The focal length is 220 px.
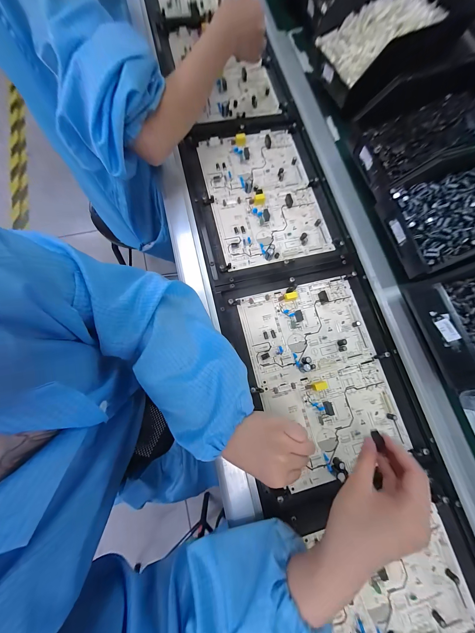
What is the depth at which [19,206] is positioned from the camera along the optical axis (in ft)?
1.086

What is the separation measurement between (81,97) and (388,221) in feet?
1.509

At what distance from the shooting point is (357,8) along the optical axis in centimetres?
40.0

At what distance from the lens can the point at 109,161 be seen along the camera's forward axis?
304mm

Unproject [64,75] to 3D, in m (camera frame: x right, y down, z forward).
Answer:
(-0.211, -0.292, 0.266)

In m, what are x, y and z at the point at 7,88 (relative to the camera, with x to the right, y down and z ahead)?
(-0.432, -0.428, 0.411)

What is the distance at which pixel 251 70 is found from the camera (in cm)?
48.8

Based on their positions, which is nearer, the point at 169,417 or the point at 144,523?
the point at 169,417

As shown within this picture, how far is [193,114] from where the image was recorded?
0.354m

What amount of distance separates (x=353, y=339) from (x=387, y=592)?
323 millimetres

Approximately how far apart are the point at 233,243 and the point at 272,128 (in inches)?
10.98

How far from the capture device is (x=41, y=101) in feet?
1.159

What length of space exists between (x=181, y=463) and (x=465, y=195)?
0.685 metres

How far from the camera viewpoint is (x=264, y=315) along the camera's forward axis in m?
0.362

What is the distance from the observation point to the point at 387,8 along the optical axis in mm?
395

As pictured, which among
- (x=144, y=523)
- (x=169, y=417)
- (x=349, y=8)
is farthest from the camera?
(x=144, y=523)

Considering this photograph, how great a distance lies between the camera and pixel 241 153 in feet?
1.425

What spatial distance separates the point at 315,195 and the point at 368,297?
220mm

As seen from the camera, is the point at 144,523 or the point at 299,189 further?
the point at 144,523

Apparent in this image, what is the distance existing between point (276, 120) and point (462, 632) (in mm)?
847

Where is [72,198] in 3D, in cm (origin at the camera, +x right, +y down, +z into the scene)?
(-104.8, -74.6, 139.1)

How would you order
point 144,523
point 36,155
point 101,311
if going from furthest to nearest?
point 36,155 → point 144,523 → point 101,311
